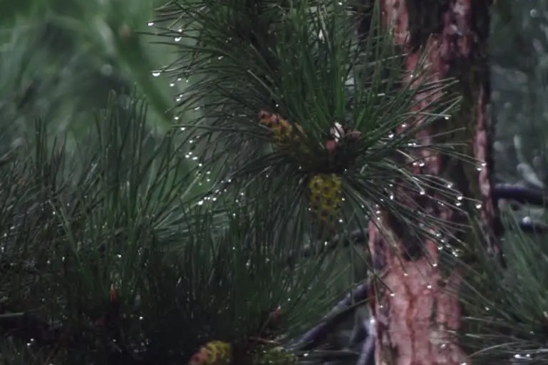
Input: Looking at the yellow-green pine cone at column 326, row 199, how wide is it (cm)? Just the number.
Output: 2.6
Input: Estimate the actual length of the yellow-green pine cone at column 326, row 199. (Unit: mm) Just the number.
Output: 47
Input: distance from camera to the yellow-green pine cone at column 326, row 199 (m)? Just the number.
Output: 1.587
